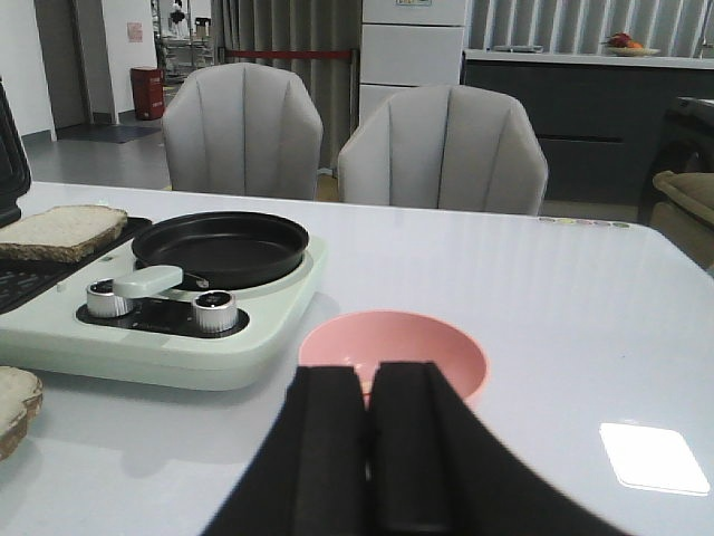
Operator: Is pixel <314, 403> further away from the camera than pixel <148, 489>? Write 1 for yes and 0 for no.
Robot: 0
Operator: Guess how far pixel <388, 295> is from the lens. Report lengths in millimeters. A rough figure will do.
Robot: About 607 millimetres
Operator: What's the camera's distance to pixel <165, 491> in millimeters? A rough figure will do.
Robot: About 341 millimetres
